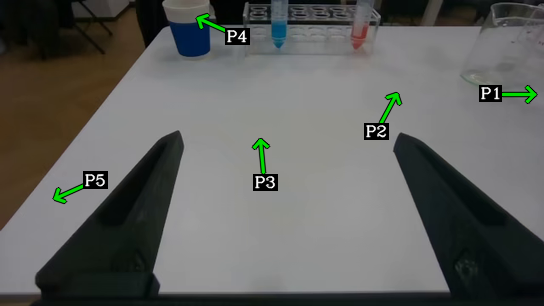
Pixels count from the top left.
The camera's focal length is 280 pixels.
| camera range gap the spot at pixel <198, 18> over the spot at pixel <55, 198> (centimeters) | 17.1 |
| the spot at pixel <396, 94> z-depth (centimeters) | 42.3 |
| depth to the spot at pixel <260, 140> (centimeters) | 34.2 |
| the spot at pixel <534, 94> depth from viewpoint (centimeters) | 42.6 |
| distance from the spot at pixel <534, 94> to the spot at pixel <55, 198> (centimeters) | 66.6 |
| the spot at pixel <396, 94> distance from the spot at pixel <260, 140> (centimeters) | 23.6 |
